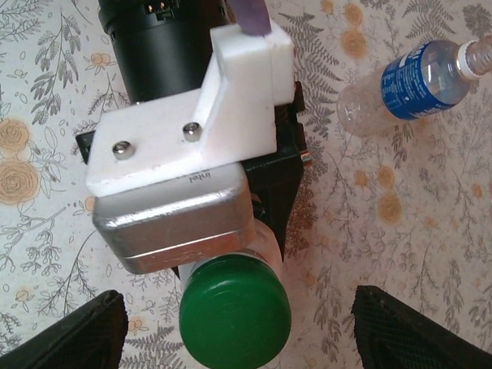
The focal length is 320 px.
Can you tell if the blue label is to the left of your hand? no
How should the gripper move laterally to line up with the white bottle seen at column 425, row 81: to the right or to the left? right
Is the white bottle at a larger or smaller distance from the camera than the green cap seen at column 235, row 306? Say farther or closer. farther
